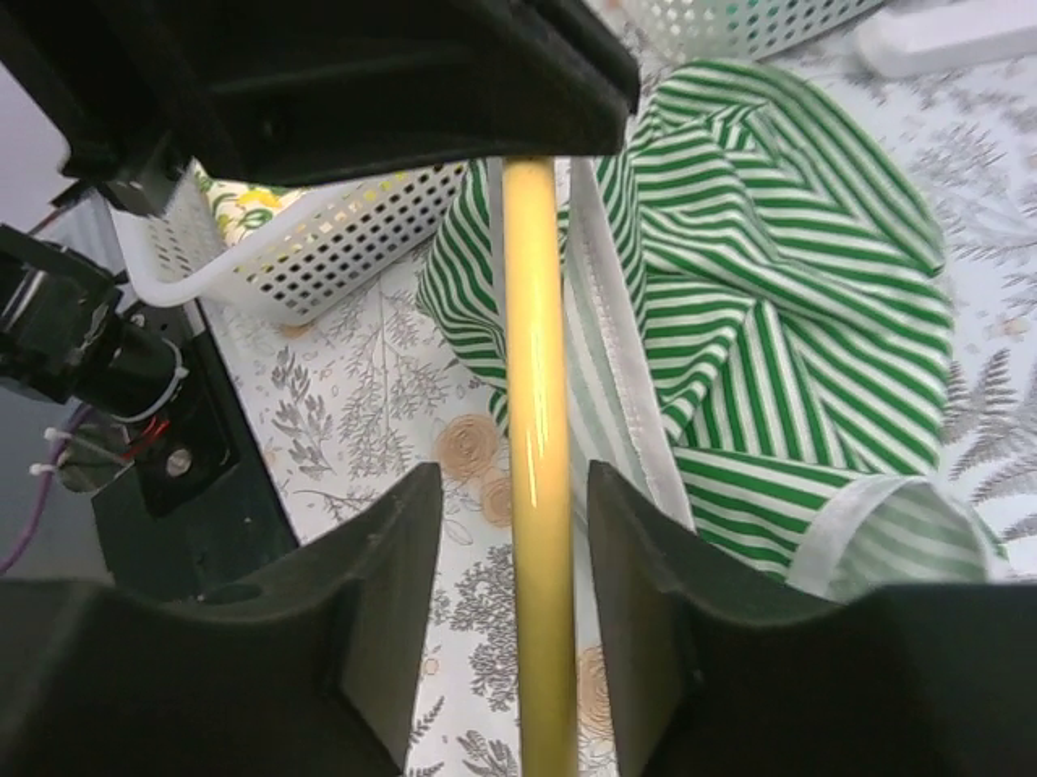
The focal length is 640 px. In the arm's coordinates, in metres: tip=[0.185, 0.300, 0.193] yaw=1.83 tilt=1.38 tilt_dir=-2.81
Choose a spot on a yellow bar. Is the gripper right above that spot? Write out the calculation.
Yellow bar: at (538, 421)
Going straight down, the gripper lands at: (640, 606)
Error right in the picture ≈ 0.014 m (measured parallel to the ground, though from here the point appears left of the landing spot)
Error up in the picture ≈ 0.002 m
Picture right, in the arm's axes = (cos(yaw), sin(yaw)) = (cos(1.83), sin(1.83)) = (-0.256, 0.967)
Picture up, in the arm's axes = (-sin(yaw), cos(yaw)) = (-0.967, -0.256)
Move = error right × picture right + error up × picture up = 0.014 × (-0.256, 0.967) + 0.002 × (-0.967, -0.256) = (-0.006, 0.013) m
New position = tip + move = (0.185, 0.300) + (-0.006, 0.013) = (0.179, 0.313) m
Distance to move = √((-0.006)² + 0.013²) = 0.014 m
Lined up (within 0.02 m)? 0.014 < 0.02, so yes
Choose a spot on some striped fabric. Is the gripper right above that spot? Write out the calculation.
Striped fabric: at (772, 250)
Going straight down, the gripper lands at: (640, 606)
Error right in the picture ≈ 0.084 m
Error up in the picture ≈ 0.149 m
Picture right, in the arm's axes = (cos(yaw), sin(yaw)) = (cos(1.83), sin(1.83)) = (-0.256, 0.967)
Picture up, in the arm's axes = (-sin(yaw), cos(yaw)) = (-0.967, -0.256)
Move = error right × picture right + error up × picture up = 0.084 × (-0.256, 0.967) + 0.149 × (-0.967, -0.256) = (-0.166, 0.043) m
New position = tip + move = (0.185, 0.300) + (-0.166, 0.043) = (0.019, 0.343) m
Distance to move = √((-0.166)² + 0.043²) = 0.171 m
Lined up (within 0.02 m)? 0.171 ≥ 0.02, so no
